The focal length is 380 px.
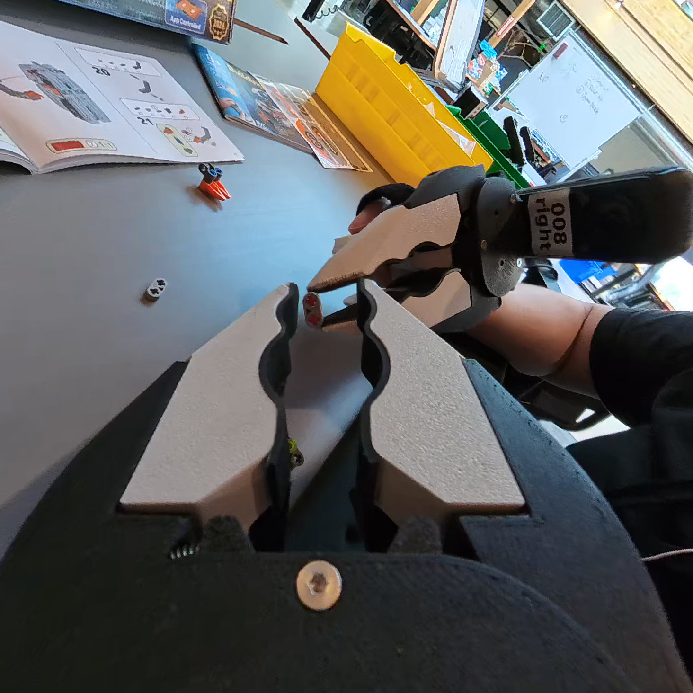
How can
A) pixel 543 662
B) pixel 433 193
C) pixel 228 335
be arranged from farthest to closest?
pixel 433 193
pixel 228 335
pixel 543 662

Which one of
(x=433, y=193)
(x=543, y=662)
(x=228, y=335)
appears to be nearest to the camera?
(x=543, y=662)

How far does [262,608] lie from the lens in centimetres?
5.0

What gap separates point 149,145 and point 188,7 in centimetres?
19.6

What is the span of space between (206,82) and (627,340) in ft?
1.654

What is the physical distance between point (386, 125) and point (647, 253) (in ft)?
1.564

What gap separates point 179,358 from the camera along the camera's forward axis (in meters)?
0.197

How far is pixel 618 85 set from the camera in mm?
3012

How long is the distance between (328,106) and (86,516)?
0.663 m

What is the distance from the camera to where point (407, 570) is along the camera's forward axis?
0.179 feet

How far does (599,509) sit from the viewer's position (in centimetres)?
6.7

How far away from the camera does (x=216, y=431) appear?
0.251 feet

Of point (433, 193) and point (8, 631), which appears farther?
point (433, 193)

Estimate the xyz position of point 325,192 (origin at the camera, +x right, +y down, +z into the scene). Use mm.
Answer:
(-26, -174, 414)

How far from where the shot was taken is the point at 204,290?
0.231 m

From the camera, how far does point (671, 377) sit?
1.144 ft

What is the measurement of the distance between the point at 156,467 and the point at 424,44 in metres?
5.120

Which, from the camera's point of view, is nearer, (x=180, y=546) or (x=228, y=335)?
(x=180, y=546)

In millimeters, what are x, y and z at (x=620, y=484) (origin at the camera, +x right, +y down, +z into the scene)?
(196, 98, 295)

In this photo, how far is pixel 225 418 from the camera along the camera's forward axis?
0.260ft

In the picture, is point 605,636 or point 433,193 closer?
point 605,636

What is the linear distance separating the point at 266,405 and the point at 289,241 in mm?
261

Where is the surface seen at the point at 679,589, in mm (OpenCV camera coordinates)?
(188, 137, 239)
